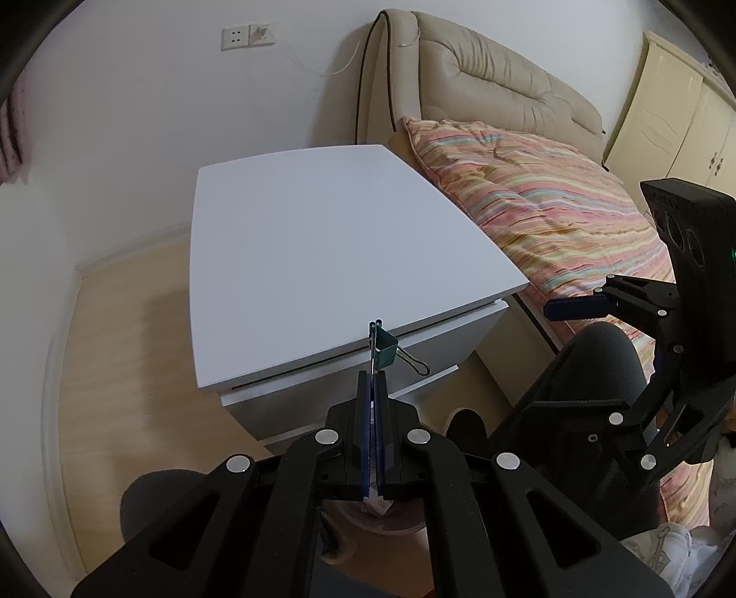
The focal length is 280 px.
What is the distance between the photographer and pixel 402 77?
24.39 inches

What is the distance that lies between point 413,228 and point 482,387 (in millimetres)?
586

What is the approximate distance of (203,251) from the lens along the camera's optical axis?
0.25m

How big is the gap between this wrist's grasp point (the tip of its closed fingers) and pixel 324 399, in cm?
18.4

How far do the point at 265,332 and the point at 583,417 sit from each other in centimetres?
21.2

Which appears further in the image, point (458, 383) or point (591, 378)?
point (458, 383)

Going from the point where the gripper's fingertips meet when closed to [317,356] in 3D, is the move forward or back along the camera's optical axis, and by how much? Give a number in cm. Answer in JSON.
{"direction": "forward", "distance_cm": 7.8}

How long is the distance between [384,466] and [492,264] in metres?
0.28

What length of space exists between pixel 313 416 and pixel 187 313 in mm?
656

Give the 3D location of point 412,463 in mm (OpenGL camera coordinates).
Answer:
(12, -43, -71)

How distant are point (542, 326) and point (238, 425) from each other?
27.62 inches

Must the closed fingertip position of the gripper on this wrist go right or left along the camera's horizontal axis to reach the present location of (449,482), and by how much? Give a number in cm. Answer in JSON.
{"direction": "right", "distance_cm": 1.9}

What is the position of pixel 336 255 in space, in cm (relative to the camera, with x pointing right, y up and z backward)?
(-3.4, 5.5, -27.1)

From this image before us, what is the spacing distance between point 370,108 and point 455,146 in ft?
1.24

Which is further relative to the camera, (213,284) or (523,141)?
(523,141)

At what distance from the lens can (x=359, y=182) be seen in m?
0.37

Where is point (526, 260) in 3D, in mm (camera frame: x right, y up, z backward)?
(299, 99, -481)

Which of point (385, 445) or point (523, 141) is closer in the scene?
point (385, 445)

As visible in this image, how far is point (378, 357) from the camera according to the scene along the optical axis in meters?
0.13

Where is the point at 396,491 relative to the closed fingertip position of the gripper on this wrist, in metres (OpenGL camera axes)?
(0.007, -0.014, 0.065)

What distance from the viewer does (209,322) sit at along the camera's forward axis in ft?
0.67

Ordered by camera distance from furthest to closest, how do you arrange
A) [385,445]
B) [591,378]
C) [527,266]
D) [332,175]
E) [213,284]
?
[527,266], [332,175], [591,378], [213,284], [385,445]

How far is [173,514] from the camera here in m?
0.04

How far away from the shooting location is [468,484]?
0.06 meters

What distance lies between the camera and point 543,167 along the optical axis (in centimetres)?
61.7

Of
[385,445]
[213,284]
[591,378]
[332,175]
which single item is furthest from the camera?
[332,175]

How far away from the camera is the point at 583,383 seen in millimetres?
271
